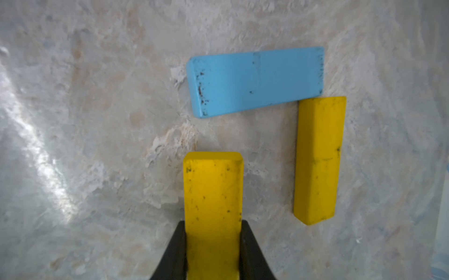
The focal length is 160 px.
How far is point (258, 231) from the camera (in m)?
0.126
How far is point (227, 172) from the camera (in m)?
0.074
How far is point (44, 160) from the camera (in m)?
0.075
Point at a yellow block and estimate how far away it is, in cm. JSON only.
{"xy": [212, 169], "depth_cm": 7.4}
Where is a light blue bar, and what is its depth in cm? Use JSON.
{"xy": [244, 81], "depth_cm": 8.6}
